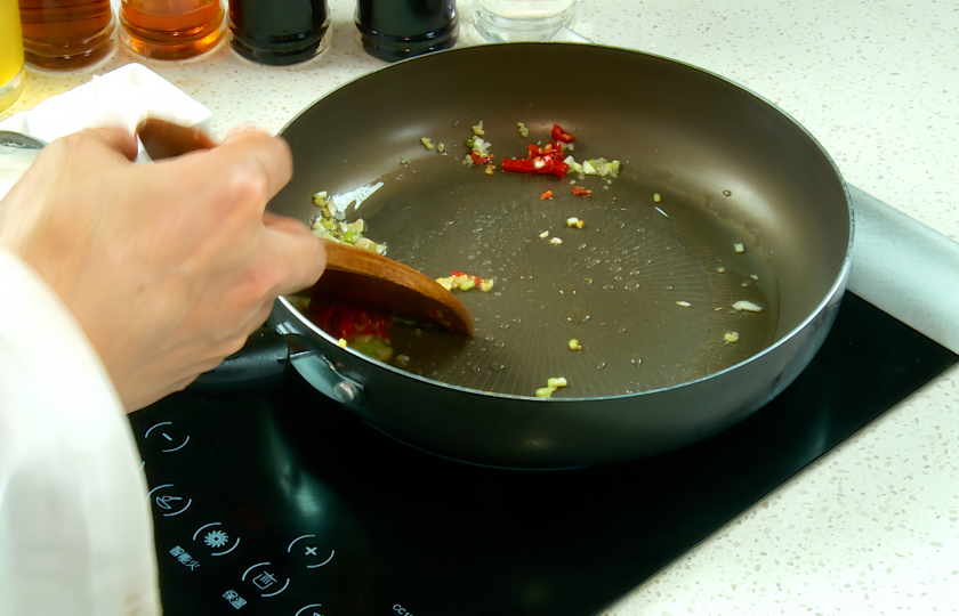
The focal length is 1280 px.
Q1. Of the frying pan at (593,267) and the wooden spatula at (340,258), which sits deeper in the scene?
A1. The frying pan.

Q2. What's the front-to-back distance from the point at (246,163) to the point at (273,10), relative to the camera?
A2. About 30.7 centimeters.

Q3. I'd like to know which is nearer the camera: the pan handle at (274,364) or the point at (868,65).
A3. The pan handle at (274,364).

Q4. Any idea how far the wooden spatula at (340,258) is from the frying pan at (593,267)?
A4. About 16.4 centimeters.

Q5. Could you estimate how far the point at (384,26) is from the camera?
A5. About 78.4 centimeters.

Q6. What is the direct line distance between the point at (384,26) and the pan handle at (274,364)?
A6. About 27.6 centimeters.

